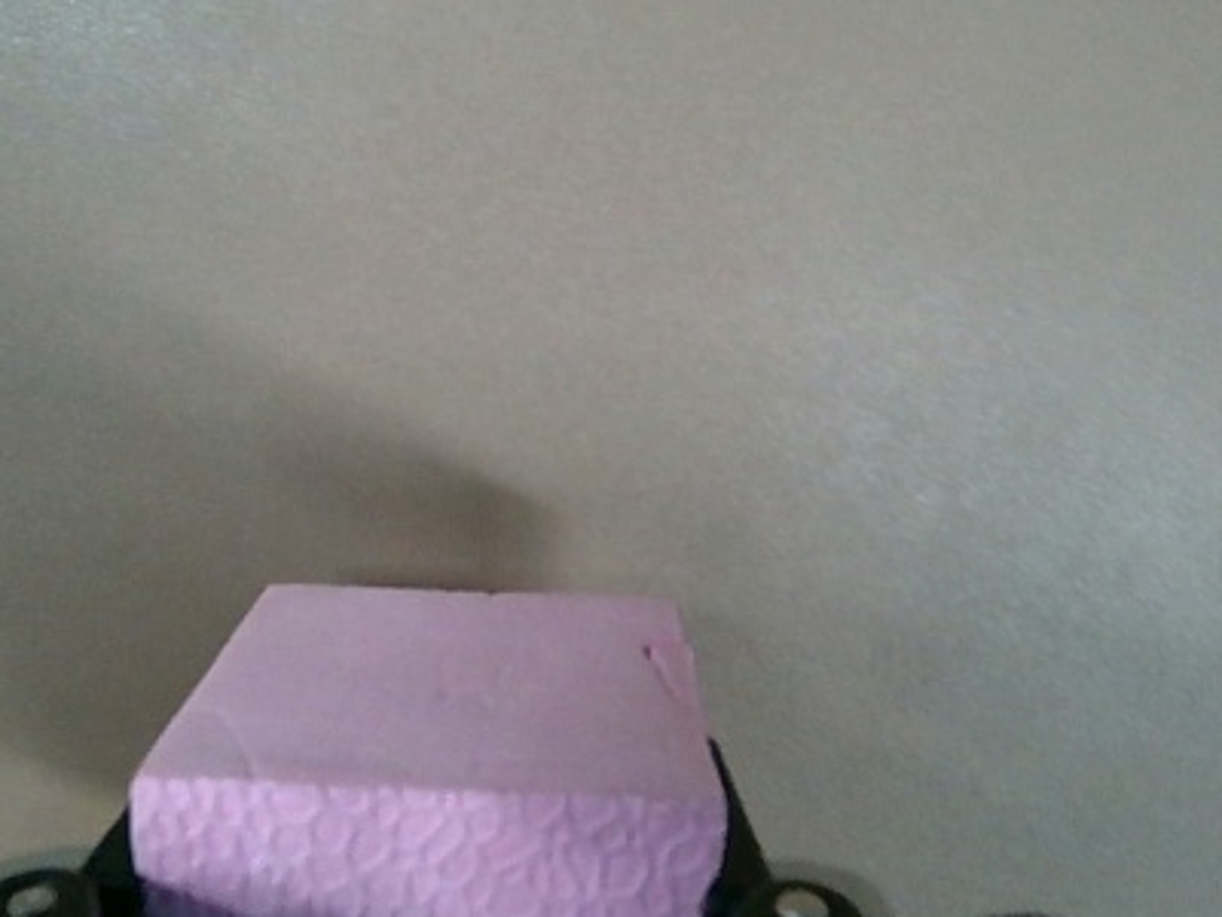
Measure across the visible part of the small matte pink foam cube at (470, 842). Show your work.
Physical size ~ 5.8 cm
Opposite edges: (135, 842), (722, 842)
Size in the image = 722 - 135 = 587 px
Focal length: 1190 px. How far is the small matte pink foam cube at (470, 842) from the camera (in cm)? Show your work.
Distance from the camera = focal length * physical size / size in the image = 1190 * 5.8 / 587 = 11.8 cm
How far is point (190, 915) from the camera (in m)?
0.12
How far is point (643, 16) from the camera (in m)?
0.20
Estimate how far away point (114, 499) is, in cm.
20.4
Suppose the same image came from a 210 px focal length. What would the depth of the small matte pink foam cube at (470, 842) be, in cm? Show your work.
Distance from the camera = focal length * physical size / size in the image = 210 * 5.8 / 587 = 2.1 cm
